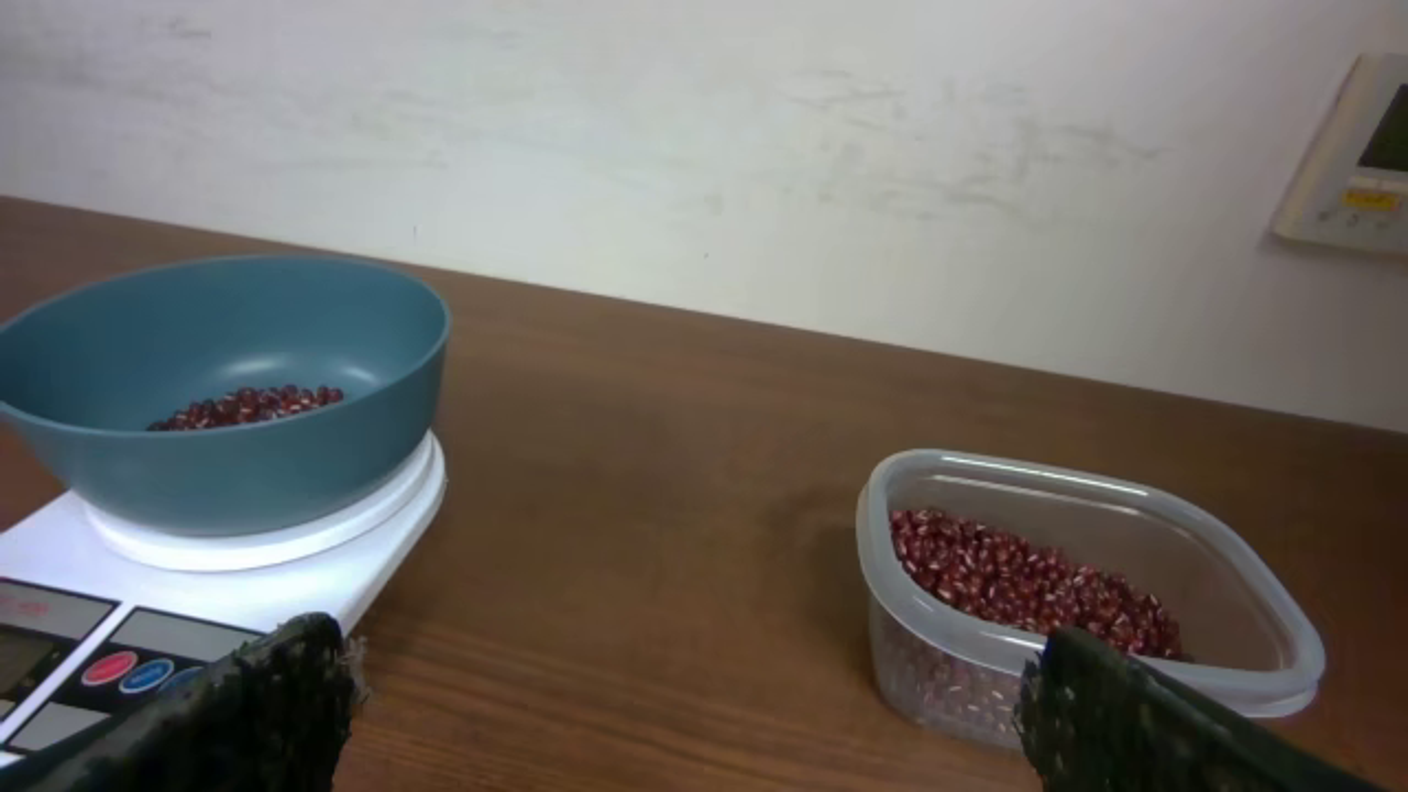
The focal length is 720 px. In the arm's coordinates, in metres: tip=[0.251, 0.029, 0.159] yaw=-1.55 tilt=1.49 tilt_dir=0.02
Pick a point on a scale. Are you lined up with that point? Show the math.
Scale: pixel (133, 584)
Going straight down, the gripper lands: below the image
Gap right in the image ≈ -0.210 m
Gap up in the image ≈ 0.138 m
Image right, in the arm's axes = (cos(yaw), sin(yaw)) = (cos(-1.55), sin(-1.55)) = (0.021, -1.000)
Image up, in the arm's axes = (-sin(yaw), cos(yaw)) = (1.000, 0.021)
Move = gap right · image right + gap up · image up = -0.210 · (0.021, -1.000) + 0.138 · (1.000, 0.021) = (0.134, 0.213) m
New position = tip + move = (0.251, 0.029) + (0.134, 0.213) = (0.385, 0.242) m
Length of the move = √(0.134² + 0.213²) = 0.252 m
Lined up (within 0.02 m)? 0.252 ≥ 0.02, so no
